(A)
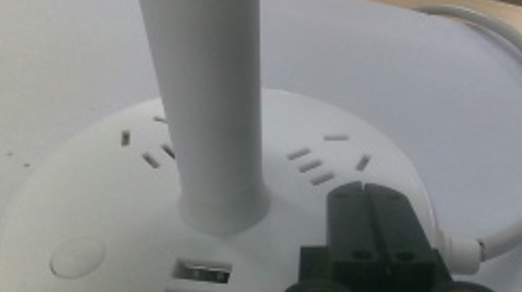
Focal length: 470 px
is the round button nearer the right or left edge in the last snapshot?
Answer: Left.
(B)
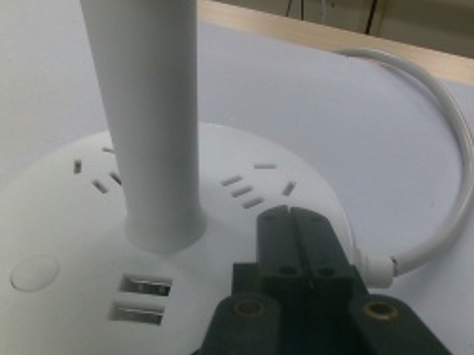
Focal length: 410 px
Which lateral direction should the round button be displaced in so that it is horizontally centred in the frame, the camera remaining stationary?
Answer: Right.
